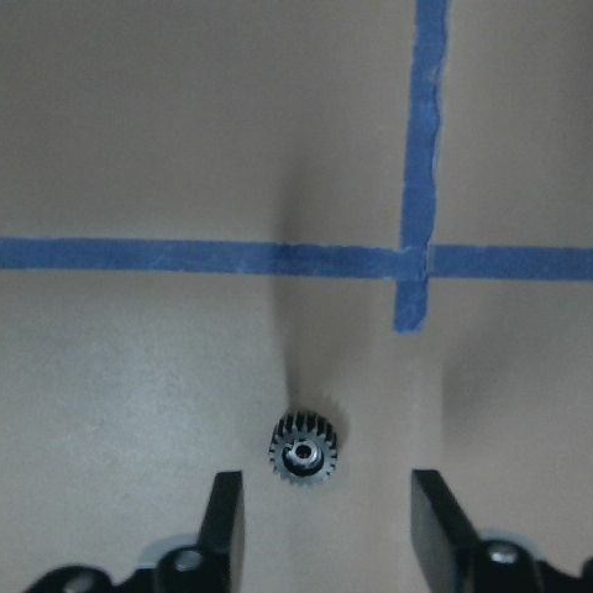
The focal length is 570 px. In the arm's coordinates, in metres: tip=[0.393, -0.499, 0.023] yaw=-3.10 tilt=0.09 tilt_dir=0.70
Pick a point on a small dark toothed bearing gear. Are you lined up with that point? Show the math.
Small dark toothed bearing gear: pixel (302, 451)
Where the gripper would land: (326, 463)
Offset right in the image ≈ -0.008 m
Offset up in the image ≈ 0.003 m
Image right, in the arm's axes = (cos(yaw), sin(yaw)) = (cos(-3.10), sin(-3.10)) = (-0.999, -0.042)
Image up, in the arm's axes = (-sin(yaw), cos(yaw)) = (0.042, -0.999)
Move = offset right × image right + offset up × image up = -0.008 × (-0.999, -0.042) + 0.003 × (0.042, -0.999) = (0.008, -0.003) m
Target = tip + move = (0.393, -0.499) + (0.008, -0.003) = (0.401, -0.502) m
Length of the move = √(0.008² + (-0.003)²) = 0.009 m
Lined up (within 0.02 m)? 0.009 < 0.02, so yes
